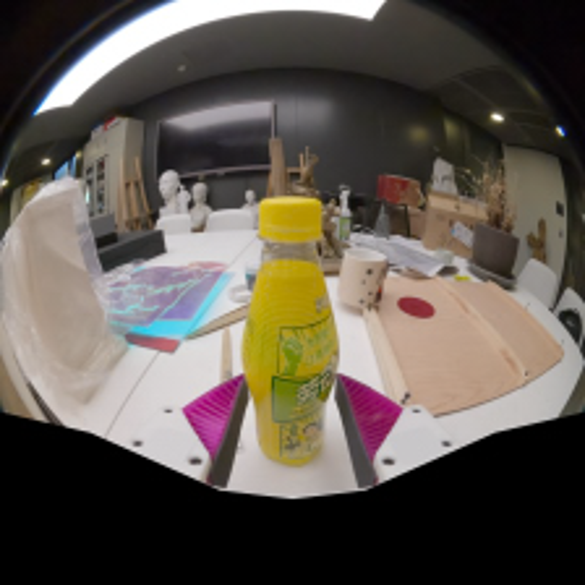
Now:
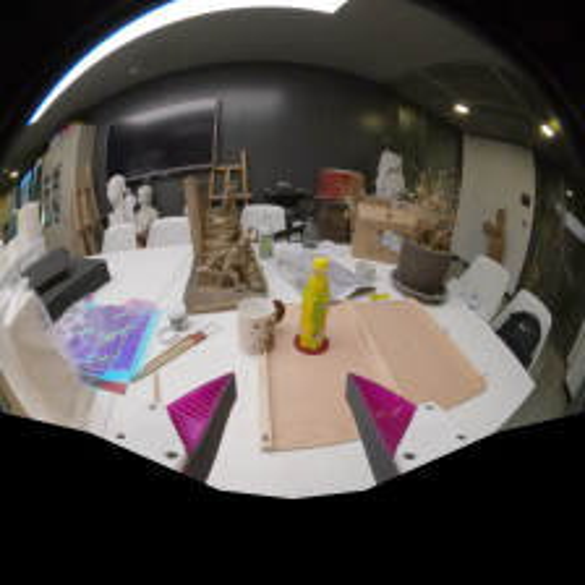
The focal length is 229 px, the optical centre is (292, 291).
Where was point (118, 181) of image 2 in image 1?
[171, 176]
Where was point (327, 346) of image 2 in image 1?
[433, 310]
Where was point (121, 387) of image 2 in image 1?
[170, 344]
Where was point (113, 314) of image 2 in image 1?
[170, 272]
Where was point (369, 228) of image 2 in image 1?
[440, 219]
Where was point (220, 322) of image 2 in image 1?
hidden
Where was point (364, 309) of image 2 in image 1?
[454, 285]
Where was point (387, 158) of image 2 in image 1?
[440, 165]
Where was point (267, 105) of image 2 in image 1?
[320, 112]
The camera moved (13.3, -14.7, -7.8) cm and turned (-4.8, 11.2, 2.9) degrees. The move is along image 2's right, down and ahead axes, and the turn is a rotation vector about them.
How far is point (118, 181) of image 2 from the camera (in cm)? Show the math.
In image 1: (171, 176)
Lens distortion: too large to triangulate
Estimated depth ≈ 171.0 cm
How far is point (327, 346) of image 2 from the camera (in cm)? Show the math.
In image 1: (433, 310)
Lens distortion: too large to triangulate
Estimated depth ≈ 56.5 cm
